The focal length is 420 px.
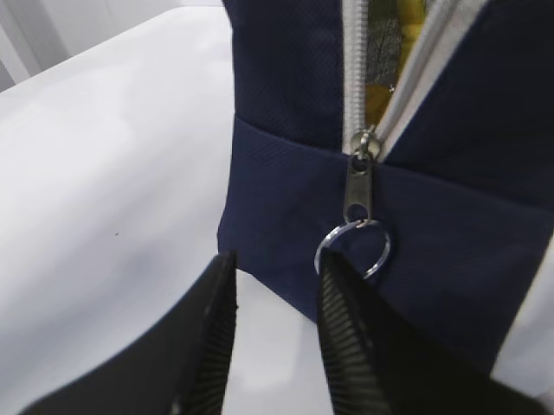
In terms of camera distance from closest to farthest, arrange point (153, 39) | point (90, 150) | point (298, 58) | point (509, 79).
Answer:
point (509, 79) < point (298, 58) < point (90, 150) < point (153, 39)

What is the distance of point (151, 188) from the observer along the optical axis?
312 mm

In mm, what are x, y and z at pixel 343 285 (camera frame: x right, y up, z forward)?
(14, -21, 96)

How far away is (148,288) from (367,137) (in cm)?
16.3

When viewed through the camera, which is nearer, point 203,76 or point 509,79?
point 509,79

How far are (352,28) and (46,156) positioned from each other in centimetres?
35.4

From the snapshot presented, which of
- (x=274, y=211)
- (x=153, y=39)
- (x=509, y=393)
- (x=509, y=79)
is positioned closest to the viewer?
(x=509, y=393)

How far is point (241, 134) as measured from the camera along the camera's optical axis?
149 millimetres

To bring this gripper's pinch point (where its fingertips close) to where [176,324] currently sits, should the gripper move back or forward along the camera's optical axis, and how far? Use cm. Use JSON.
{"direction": "back", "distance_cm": 4.0}

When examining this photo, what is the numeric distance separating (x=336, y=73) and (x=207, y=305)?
0.250ft

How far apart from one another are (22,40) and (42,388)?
3.413ft

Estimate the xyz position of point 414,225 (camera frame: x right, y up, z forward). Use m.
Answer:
(0.045, -0.011, 0.141)

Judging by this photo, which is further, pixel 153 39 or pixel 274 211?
pixel 153 39

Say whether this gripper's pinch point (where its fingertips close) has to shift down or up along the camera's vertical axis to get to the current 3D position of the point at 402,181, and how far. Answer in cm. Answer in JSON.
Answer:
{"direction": "up", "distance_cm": 2.9}

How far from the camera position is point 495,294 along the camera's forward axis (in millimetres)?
138

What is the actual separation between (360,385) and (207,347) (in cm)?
2.8

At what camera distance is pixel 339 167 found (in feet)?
0.448

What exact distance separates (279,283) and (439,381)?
0.130 m

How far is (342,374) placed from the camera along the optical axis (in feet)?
0.291

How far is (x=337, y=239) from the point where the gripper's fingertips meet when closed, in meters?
0.040

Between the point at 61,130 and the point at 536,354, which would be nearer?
the point at 536,354

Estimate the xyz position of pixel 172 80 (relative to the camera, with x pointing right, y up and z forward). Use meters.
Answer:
(-0.117, 0.123, 0.471)

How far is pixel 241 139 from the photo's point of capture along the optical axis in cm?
15.0

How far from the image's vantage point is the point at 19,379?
0.682ft

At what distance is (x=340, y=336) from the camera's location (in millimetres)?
89

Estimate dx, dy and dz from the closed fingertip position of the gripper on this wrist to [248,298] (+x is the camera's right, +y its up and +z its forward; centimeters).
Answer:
(-1.5, -2.9, 9.6)

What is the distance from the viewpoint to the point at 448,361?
7.0 centimetres
